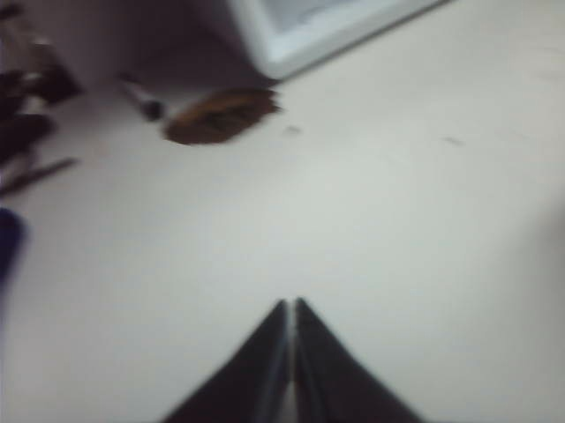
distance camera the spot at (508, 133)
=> 198 millimetres
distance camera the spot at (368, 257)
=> 172 millimetres
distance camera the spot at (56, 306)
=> 223 millimetres
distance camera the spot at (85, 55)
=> 456 millimetres
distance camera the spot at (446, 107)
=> 233 millimetres
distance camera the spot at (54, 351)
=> 198 millimetres
